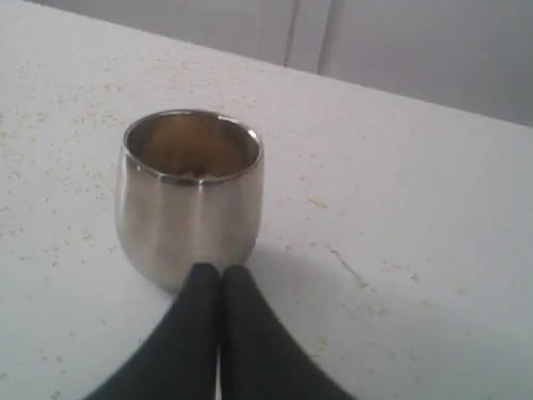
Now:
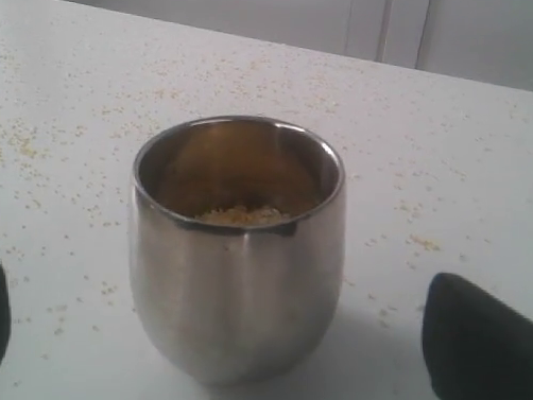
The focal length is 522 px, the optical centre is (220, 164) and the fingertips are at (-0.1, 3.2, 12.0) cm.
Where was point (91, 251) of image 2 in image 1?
[70, 210]
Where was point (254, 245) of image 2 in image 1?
[205, 192]
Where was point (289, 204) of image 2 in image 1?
[225, 170]
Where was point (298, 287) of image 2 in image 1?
[233, 220]
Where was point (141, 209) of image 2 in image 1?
[130, 170]
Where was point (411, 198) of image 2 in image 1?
[308, 173]
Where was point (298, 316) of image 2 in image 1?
[233, 240]
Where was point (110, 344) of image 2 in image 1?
[96, 271]
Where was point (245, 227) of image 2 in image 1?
[199, 181]
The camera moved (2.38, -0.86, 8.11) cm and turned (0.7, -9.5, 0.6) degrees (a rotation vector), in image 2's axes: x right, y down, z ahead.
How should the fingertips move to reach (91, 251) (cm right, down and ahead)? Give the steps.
Same point in image 1: (70, 210)
Lens distortion: small
Without the rotation = (70, 210) rotated by (-0.7, 9.5, -0.6) degrees = (161, 216)
Parallax in x = 161 - 91 = 70 px
Pixels from centre = 161 - 220 = -59 px
Depth = (focal length * move right - pixels from centre * move ahead) / parallax = (522 * 2.38 - (-59) * 8.11) / 70 = (1242.36 - (-478.49)) / 70 = 1720.85 / 70 = 24.6 cm
Right of the camera = (x - centre x) * depth / focal length = (91 - 220) * 24.6 / 522 = -6.1 cm
Down from the camera = (y - centre y) * depth / focal length = (251 - 164) * 24.6 / 522 = 4.1 cm
Offset = (right, down, depth) - fingertips = (-6.1, 4.1, 24.6) - (-0.1, 3.2, 12.0) = (-6.0, 0.9, 12.6) cm
Is that point where the fingertips would close? no
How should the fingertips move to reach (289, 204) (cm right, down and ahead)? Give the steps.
Same point in image 1: (225, 170)
Lens distortion: small
Without the rotation = (225, 170) rotated by (-0.7, 9.5, -0.6) degrees = (313, 176)
Parallax in y = 176 - 204 = -28 px
Pixels from centre = 176 - 164 = 12 px
Depth = (focal length * move down - pixels from centre * move ahead) / parallax = (522 * (-0.86) - 12 * 8.11) / (-28) = (-448.92 - 97.32) / (-28) = -546.24 / (-28) = 19.5 cm
Right of the camera = (x - centre x) * depth / focal length = (289 - 220) * 19.5 / 522 = 2.6 cm
Down from the camera = (y - centre y) * depth / focal length = (204 - 164) * 19.5 / 522 = 1.5 cm
Offset = (right, down, depth) - fingertips = (2.6, 1.5, 19.5) - (-0.1, 3.2, 12.0) = (2.7, -1.7, 7.5) cm
Is that point where the fingertips would close? no
